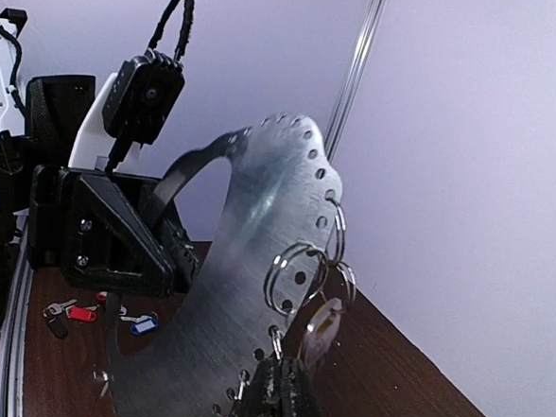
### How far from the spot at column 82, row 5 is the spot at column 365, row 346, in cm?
roughly 85 cm

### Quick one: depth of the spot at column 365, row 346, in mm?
Around 569 mm.

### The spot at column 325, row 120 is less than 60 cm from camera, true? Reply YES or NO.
NO

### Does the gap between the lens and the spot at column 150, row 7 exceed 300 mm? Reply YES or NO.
YES

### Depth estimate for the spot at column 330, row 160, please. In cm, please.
Depth: 87 cm.

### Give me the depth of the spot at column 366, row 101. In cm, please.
Estimated at 77 cm.

